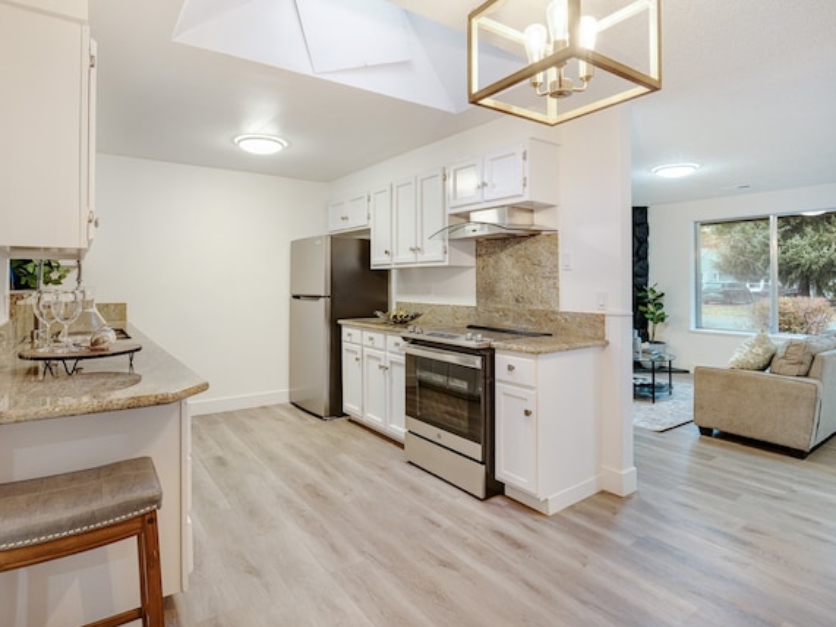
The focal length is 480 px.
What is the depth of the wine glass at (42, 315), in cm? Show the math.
Opposite edges: (42, 288), (42, 349)
Physical size ≈ 28.6 cm
Apparent size = 349 - 288 = 61 px
Distance = focal length · physical size / apparent size = 480 · 28.6 / 61 = 225.0 cm
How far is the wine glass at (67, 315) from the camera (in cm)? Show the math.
Opposite edges: (69, 290), (65, 345)
Physical size ≈ 25.2 cm
Apparent size = √((69 - 65)² + (345 - 290)²) = 55 px
Distance = focal length · physical size / apparent size = 480 · 25.2 / 55 = 219.9 cm
